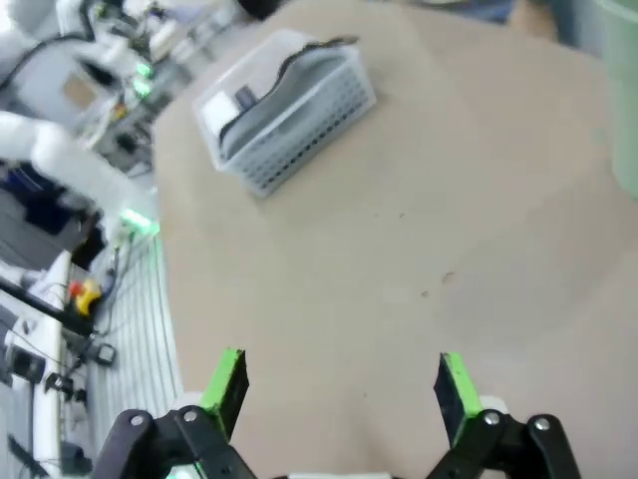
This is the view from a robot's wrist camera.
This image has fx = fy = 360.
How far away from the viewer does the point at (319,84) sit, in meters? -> Its depth is about 0.371m.
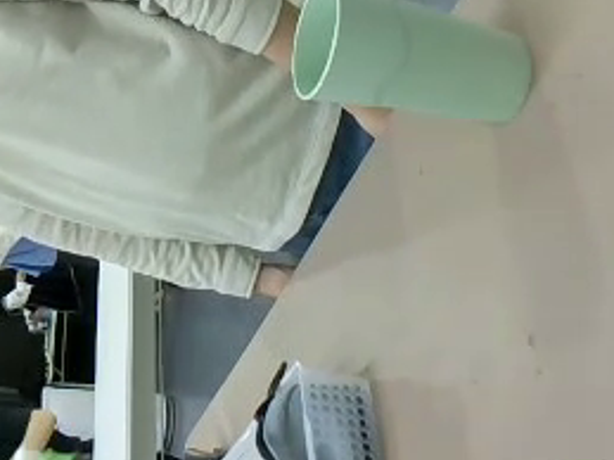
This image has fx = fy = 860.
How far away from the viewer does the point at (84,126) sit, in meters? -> Its depth is about 0.920m.
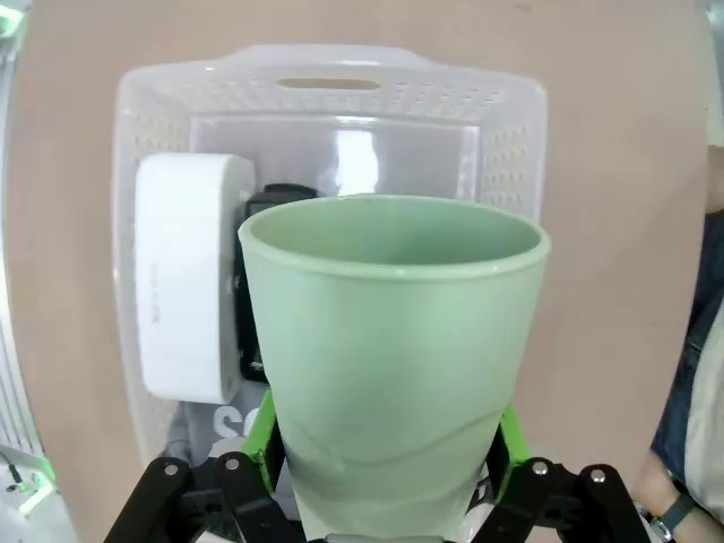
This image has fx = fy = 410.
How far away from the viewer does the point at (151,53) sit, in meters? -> Its depth is about 0.232m.
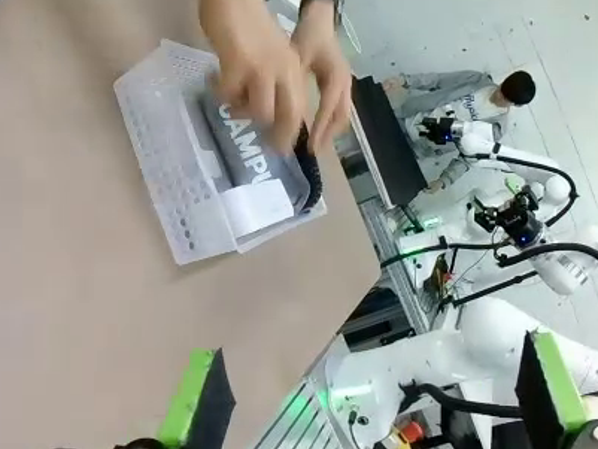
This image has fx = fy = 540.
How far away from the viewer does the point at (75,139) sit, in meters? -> Its depth is about 0.435m.
